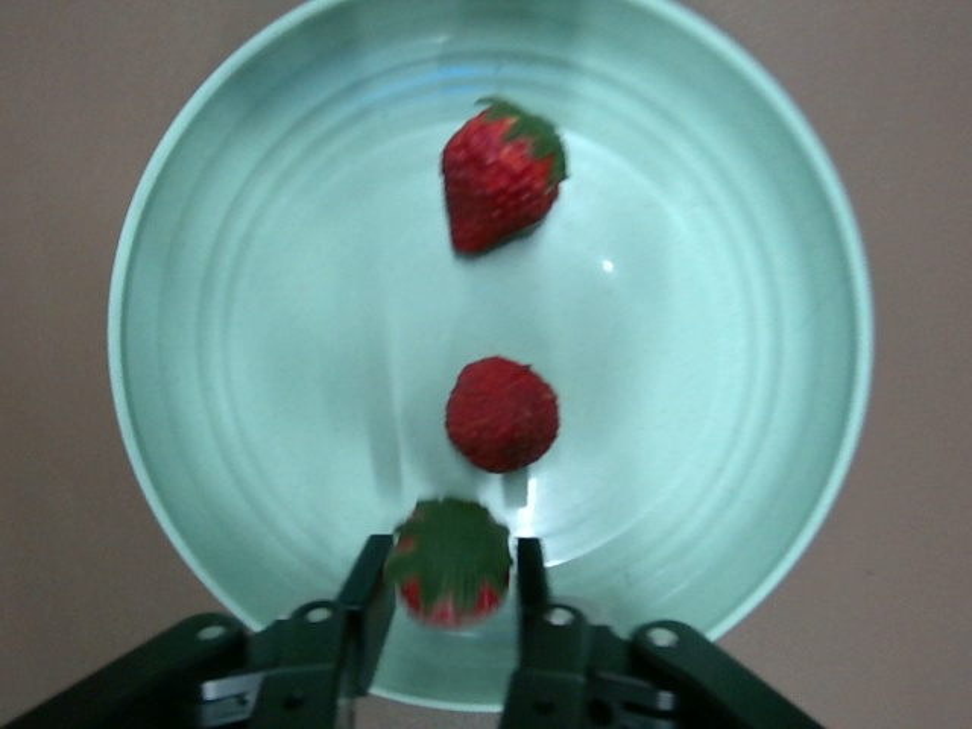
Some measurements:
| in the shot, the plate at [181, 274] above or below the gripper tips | above |
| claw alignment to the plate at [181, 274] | 0.075 m to the left; 0.089 m up |
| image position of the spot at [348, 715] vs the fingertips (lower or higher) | lower |
